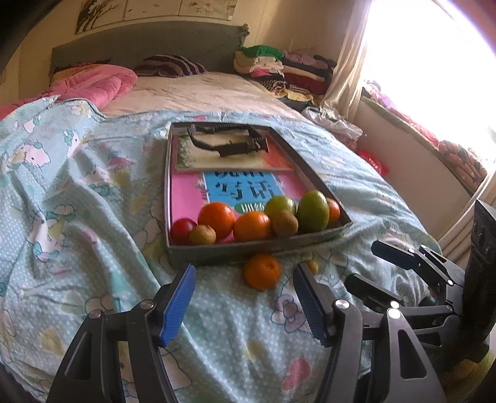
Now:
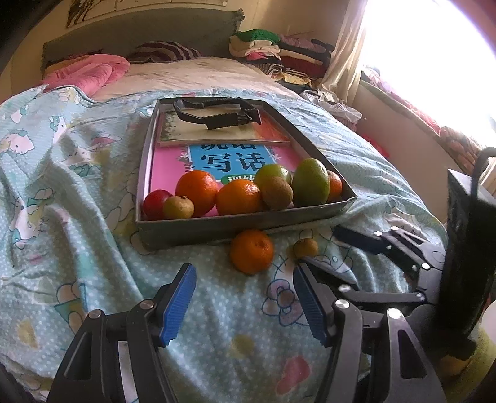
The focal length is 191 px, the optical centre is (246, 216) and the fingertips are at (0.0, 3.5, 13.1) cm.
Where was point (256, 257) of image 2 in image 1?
[266, 276]
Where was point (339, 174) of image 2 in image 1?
[338, 202]
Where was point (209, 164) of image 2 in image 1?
[223, 192]
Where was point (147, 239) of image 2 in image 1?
[174, 261]
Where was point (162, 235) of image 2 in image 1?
[189, 258]
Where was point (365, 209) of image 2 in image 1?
[360, 232]
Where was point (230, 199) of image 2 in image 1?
[245, 228]
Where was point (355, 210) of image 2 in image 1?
[351, 234]
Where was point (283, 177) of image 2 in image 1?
[290, 209]
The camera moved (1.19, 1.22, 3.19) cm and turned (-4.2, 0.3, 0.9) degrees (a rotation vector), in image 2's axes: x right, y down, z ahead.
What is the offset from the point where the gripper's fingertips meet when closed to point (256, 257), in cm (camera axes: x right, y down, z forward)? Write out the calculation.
In image 1: (266, 276)
Lens distortion: too large to triangulate
Depth ≈ 15.0 cm
Right of the camera = (x - centre x) × depth / focal length = (256 - 246) × 15.0 / 191 = 0.8 cm
Down from the camera = (y - centre y) × depth / focal length = (257 - 216) × 15.0 / 191 = 3.2 cm
Offset = (right, down, depth) - fingertips = (0.8, 3.2, 15.0) - (0.0, 3.5, 13.1) = (0.8, -0.3, 1.9) cm
Between the fingers? no
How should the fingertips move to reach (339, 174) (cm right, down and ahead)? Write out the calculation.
In image 1: (338, 202)
Lens distortion: too large to triangulate
Depth ≈ 21.8 cm
Right of the camera ≈ 11.9 cm
Down from the camera ≈ -5.3 cm
Offset = (right, down, depth) - fingertips = (11.9, -5.3, 21.8) - (0.0, 3.5, 13.1) = (11.9, -8.8, 8.7) cm
Between the fingers? no
